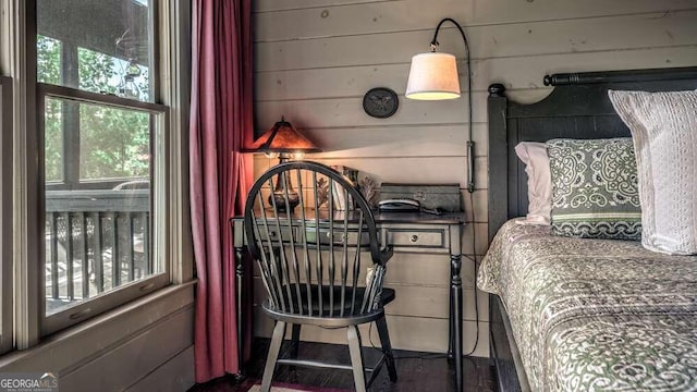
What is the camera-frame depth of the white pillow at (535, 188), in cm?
215.4
